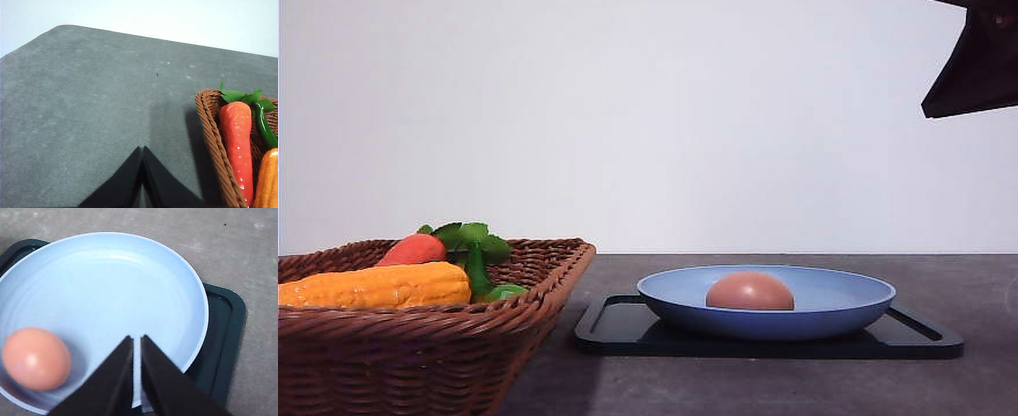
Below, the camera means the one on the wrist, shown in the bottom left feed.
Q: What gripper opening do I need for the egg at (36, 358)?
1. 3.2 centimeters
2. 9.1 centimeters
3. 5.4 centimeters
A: 3
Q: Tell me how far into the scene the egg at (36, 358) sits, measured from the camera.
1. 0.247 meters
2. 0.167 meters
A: 1
